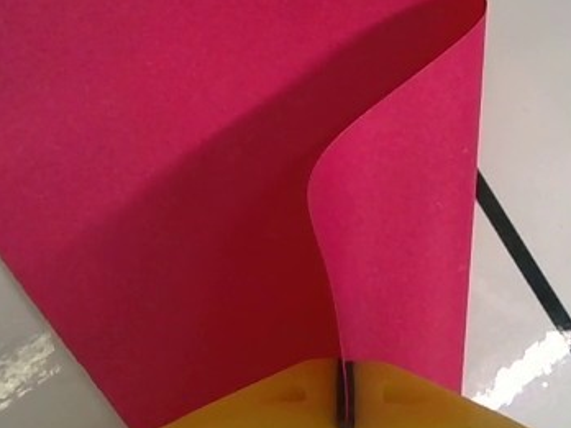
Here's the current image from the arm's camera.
- What depth would a depth sensor at the camera report for the paper at (61, 89), in cm? A rough figure will do.
- 11 cm
- What depth would a depth sensor at the camera report for the spot at (540, 261), in cm? A rough figure will do.
- 13 cm
- What depth would a depth sensor at the camera report for the spot at (209, 181), in cm? A rough figure will do.
- 11 cm
- What depth would a depth sensor at the camera report for the spot at (261, 294), in cm? A rough figure will do.
- 11 cm
- What depth would a depth sensor at the camera report for the spot at (429, 332), in cm? A rough figure will do.
- 11 cm
